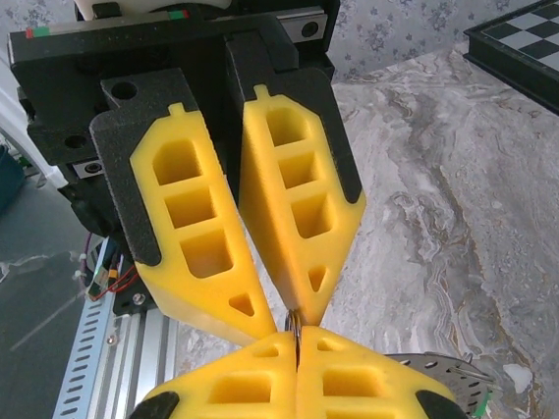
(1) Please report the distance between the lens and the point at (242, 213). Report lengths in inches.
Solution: Depth: 5.4 in.
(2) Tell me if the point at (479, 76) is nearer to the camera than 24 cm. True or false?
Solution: False.
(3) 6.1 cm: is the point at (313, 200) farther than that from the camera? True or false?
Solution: True.
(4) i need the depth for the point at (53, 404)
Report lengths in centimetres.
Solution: The point at (53, 404) sits about 39.8 cm away.
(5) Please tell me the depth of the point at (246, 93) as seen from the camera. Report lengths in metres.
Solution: It's 0.100 m away.
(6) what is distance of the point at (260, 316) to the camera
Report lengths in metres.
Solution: I'd say 0.092 m.
